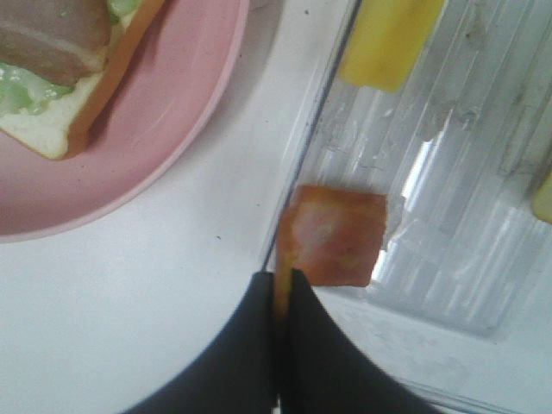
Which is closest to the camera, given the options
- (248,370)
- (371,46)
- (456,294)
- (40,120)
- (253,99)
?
(248,370)

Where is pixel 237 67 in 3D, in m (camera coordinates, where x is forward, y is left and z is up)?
(0.177, 0.016, 0.051)

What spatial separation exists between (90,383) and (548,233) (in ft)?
0.74

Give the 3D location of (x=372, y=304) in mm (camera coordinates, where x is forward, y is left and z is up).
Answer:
(202, -45, -53)

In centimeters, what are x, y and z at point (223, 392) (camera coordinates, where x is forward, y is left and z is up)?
(6.4, 0.8, -3.0)

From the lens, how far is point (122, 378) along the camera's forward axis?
0.21 meters

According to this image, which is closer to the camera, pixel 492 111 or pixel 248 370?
pixel 248 370

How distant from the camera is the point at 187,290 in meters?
0.20

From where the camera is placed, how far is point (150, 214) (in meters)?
0.19

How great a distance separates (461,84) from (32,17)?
16.2 centimetres

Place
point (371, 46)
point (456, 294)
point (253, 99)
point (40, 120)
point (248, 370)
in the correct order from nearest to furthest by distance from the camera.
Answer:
point (248, 370) → point (371, 46) → point (40, 120) → point (253, 99) → point (456, 294)

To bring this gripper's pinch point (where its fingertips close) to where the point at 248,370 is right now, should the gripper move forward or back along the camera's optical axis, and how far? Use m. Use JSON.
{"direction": "back", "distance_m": 0.049}

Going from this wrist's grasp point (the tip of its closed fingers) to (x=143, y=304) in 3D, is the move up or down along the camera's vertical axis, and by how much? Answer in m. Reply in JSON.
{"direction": "down", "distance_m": 0.022}

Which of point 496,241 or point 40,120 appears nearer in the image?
point 40,120

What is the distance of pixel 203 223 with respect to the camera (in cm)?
19.4

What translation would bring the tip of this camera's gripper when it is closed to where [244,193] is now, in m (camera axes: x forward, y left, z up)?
(0.070, 0.014, 0.030)

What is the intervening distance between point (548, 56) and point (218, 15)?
133mm

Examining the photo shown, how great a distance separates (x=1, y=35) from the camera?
0.15 m

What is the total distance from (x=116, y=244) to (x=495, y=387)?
0.638ft

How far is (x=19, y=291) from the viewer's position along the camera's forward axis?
0.20 metres

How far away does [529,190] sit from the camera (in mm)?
188

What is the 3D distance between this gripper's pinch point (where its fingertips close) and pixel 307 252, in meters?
0.06

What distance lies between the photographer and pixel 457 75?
177 millimetres

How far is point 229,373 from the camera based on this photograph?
70 millimetres

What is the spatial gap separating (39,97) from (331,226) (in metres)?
0.12

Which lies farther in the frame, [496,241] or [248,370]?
[496,241]
